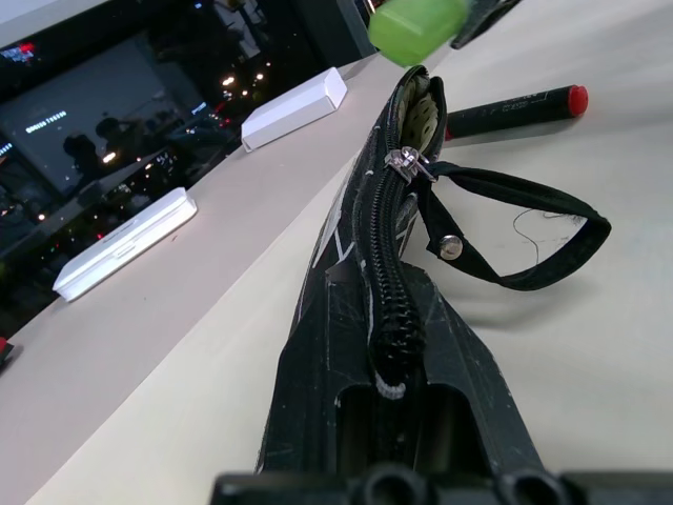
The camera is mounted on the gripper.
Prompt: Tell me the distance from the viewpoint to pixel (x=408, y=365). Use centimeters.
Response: Depth: 6.5 cm.

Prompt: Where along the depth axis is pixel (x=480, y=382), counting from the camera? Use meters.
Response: 0.063 m from the camera.

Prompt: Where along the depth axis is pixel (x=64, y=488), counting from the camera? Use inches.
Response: The camera is 8.6 in from pixel (x=64, y=488).

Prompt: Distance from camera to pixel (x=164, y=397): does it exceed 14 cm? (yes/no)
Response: yes

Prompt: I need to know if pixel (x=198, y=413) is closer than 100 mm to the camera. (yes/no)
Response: no

